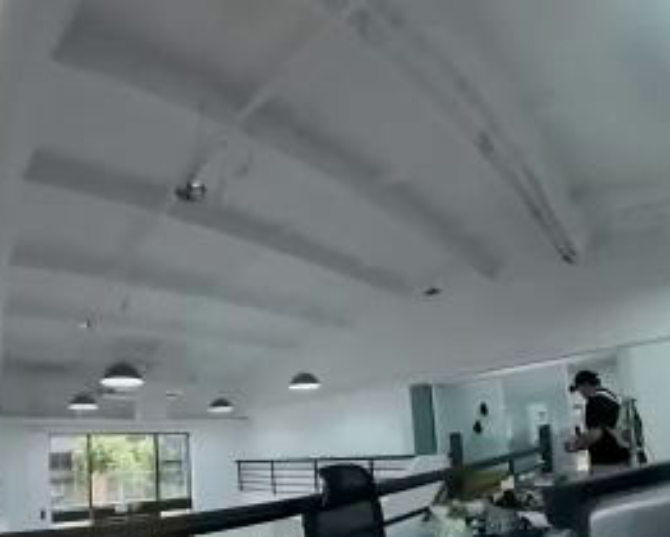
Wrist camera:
- Next: depth of the spot at pixel <60, 195> minus depth of the spot at pixel <632, 479>. Use centimetres. No need to be exact.
- ~333 centimetres.
- how far away is the spot at pixel <131, 410> from the camera in this shot
Use centimetres. No need to be exact.
- ~644 centimetres.
- How much more distant than the spot at pixel <453, 121> is the spot at pixel <182, 466> in centimetres? No need to be exact.
- ~339 centimetres.
